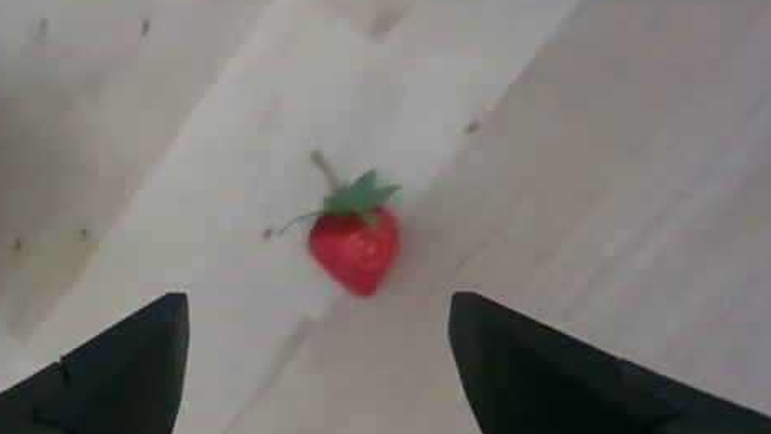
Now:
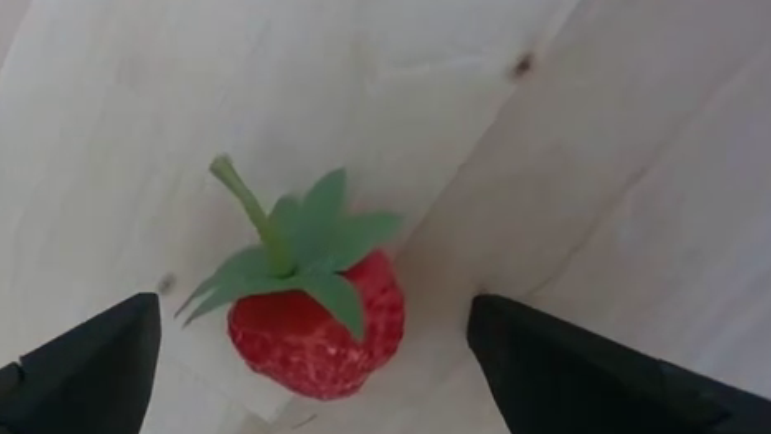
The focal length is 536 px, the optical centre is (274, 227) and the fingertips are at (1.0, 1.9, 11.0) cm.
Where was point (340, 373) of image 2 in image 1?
[363, 259]
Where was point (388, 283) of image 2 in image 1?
[394, 224]
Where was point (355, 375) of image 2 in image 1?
[370, 261]
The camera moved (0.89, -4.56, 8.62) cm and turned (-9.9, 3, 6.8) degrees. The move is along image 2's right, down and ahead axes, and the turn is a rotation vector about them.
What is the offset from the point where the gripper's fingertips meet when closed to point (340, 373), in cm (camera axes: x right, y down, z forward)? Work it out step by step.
Same point in image 1: (363, 259)
Lens distortion: small
Without the rotation = (363, 259) rotated by (9.9, -3, -6.8) degrees = (332, 157)
Parallax in y = 157 - 373 = -216 px
Pixels from centre = 157 - 227 = -70 px
Depth = (focal length * move down - pixels from centre * move ahead) / parallax = (536 * (-4.56) - (-70) * 8.62) / (-216) = (-2444.16 - (-603.4)) / (-216) = -1840.76 / (-216) = 8.5 cm
Right of the camera = (x - centre x) * depth / focal length = (340 - 274) * 8.5 / 536 = 1.0 cm
Down from the camera = (y - centre y) * depth / focal length = (373 - 227) * 8.5 / 536 = 2.3 cm
From the fingertips = (right, down, depth) - fingertips = (1.0, 2.3, 8.5) - (1.0, 1.9, 11.0) = (0.0, 0.4, -2.5) cm
Would closing now pinch that exact spot? yes
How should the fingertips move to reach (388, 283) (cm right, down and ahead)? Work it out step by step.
Same point in image 1: (394, 224)
Lens distortion: small
Without the rotation = (394, 224) rotated by (9.9, -3, -6.8) degrees = (360, 118)
Parallax in y = 118 - 283 = -165 px
Pixels from centre = 118 - 227 = -109 px
Depth = (focal length * move down - pixels from centre * move ahead) / parallax = (536 * (-4.56) - (-109) * 8.62) / (-165) = (-2444.16 - (-939.58)) / (-165) = -1504.58 / (-165) = 9.1 cm
Right of the camera = (x - centre x) * depth / focal length = (388 - 274) * 9.1 / 536 = 1.9 cm
Down from the camera = (y - centre y) * depth / focal length = (283 - 227) * 9.1 / 536 = 1.0 cm
From the fingertips = (right, down, depth) - fingertips = (1.9, 1.0, 9.1) - (1.0, 1.9, 11.0) = (0.9, -0.9, -1.9) cm
Would closing now pinch that exact spot? maybe
